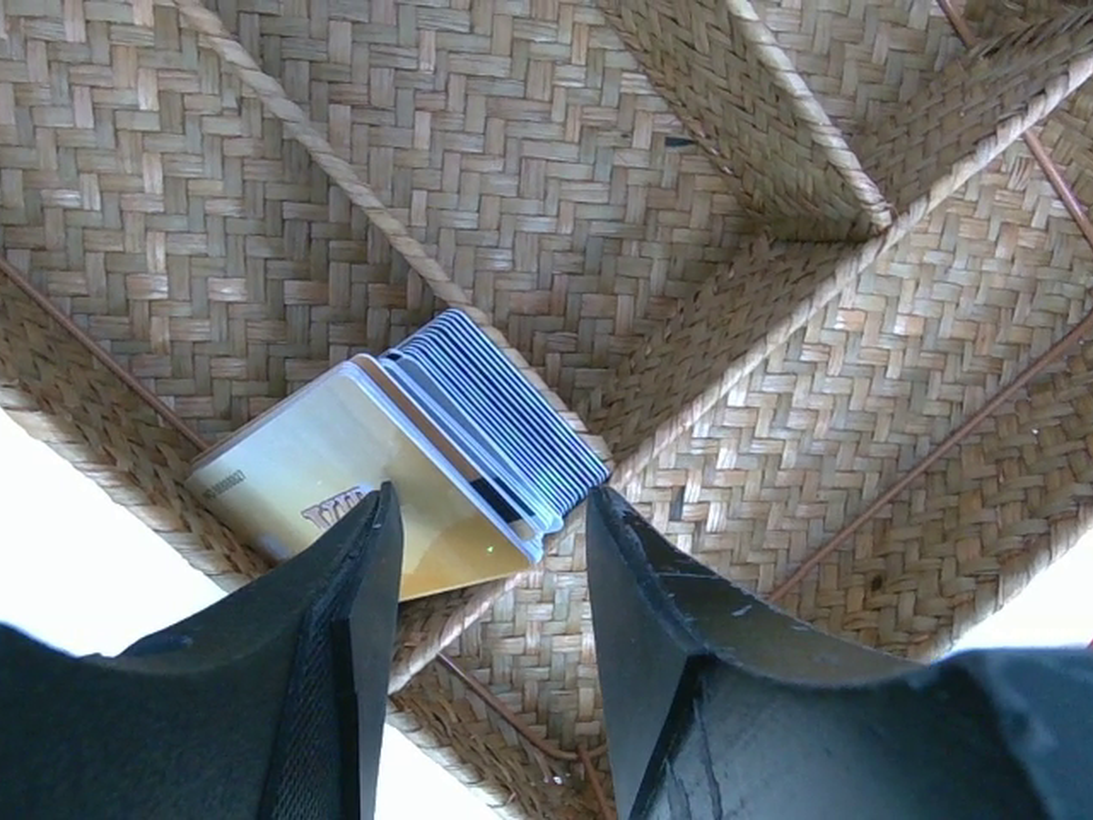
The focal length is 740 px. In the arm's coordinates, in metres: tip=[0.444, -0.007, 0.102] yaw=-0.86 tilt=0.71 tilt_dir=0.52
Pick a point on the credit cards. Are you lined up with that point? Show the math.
Credit cards: pixel (422, 462)
Spot straight below the gripper: (486, 496)
Offset right in the image: about -0.014 m
Offset up in the image: about 0.008 m
Image right, in the arm's axes = (cos(yaw), sin(yaw)) = (cos(-0.86), sin(-0.86)) = (0.652, -0.758)
Image up, in the arm's axes = (-sin(yaw), cos(yaw)) = (0.758, 0.652)
Move = offset right * image right + offset up * image up = -0.014 * (0.652, -0.758) + 0.008 * (0.758, 0.652) = (-0.003, 0.016) m
New position = tip + move = (0.444, -0.007) + (-0.003, 0.016) = (0.441, 0.009) m
Distance to move = sqrt((-0.003)^2 + 0.016^2) = 0.016 m
Lined up (within 0.02 m)? 0.016 < 0.02, so yes
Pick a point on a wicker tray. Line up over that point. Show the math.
Wicker tray: pixel (713, 188)
Spot straight below the gripper: (486, 496)
Offset right in the image: about 0.078 m
Offset up in the image: about 0.072 m
Image right, in the arm's axes = (cos(yaw), sin(yaw)) = (cos(-0.86), sin(-0.86)) = (0.652, -0.758)
Image up, in the arm's axes = (-sin(yaw), cos(yaw)) = (0.758, 0.652)
Move = offset right * image right + offset up * image up = 0.078 * (0.652, -0.758) + 0.072 * (0.758, 0.652) = (0.105, -0.012) m
New position = tip + move = (0.444, -0.007) + (0.105, -0.012) = (0.549, -0.019) m
Distance to move = sqrt(0.105^2 + (-0.012)^2) = 0.106 m
Lined up already (within 0.02 m)? 0.106 >= 0.02, so no
